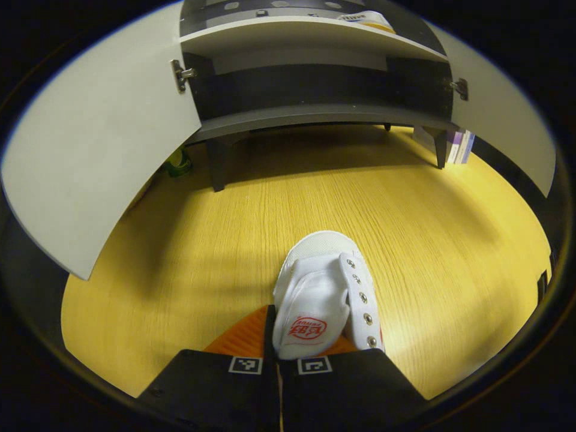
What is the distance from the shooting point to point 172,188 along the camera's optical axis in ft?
1.099

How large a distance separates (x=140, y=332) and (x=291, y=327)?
204 millimetres

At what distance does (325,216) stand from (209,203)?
0.594 ft

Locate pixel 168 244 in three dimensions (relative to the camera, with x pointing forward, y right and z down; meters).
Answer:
(0.234, -0.170, 0.046)

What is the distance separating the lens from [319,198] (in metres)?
0.278

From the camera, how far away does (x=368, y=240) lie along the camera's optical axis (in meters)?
0.218

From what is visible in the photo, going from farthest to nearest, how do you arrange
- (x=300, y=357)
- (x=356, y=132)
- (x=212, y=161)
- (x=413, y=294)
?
(x=356, y=132) → (x=212, y=161) → (x=413, y=294) → (x=300, y=357)

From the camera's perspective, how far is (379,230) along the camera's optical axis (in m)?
0.227

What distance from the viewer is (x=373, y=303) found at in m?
0.109

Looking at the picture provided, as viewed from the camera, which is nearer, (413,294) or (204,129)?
(413,294)

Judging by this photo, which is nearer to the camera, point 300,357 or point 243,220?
point 300,357

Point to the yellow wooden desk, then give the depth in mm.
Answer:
[208, 240], 236 mm

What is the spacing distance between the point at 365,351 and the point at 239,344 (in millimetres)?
67

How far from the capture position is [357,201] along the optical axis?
0.267 m

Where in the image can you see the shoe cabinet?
[310,78]

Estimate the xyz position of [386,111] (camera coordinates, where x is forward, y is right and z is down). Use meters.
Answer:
(0.244, 0.167, -0.199)

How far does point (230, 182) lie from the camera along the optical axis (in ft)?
1.071

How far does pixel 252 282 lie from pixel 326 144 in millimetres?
364

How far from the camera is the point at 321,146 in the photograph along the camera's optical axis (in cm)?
40.0
